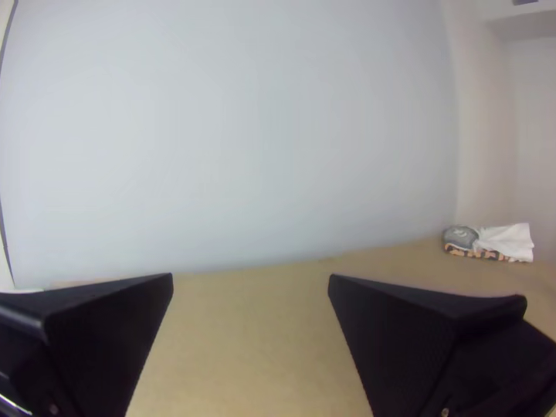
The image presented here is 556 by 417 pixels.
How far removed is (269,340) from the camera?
341mm

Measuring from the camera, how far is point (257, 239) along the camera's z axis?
2.578 ft

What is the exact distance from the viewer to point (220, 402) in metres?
0.23

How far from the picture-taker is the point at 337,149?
0.81 metres

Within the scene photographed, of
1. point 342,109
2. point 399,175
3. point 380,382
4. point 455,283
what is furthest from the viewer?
point 399,175

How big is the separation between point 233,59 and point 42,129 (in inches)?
23.61

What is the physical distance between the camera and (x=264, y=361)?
0.30 m

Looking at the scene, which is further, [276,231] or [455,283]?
[276,231]

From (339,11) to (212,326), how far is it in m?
0.94

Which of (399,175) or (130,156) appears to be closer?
(130,156)

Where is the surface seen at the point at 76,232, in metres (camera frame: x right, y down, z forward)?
(-0.583, 0.067, 0.615)

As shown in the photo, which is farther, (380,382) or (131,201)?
(131,201)

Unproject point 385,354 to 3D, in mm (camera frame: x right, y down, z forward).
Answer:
(34, 43, 67)

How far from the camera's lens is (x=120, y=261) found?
674 millimetres

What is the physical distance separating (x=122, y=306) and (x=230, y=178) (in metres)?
0.68

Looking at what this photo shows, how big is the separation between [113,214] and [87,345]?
0.73 meters

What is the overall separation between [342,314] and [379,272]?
507 millimetres

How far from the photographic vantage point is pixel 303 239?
832 mm

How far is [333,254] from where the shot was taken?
88.0 centimetres

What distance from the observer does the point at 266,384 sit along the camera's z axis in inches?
10.01

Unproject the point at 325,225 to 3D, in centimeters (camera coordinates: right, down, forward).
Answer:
(15.3, 5.5, 84.8)

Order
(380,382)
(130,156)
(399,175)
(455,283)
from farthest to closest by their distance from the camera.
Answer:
(399,175) → (130,156) → (455,283) → (380,382)

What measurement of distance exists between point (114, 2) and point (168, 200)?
0.64 m
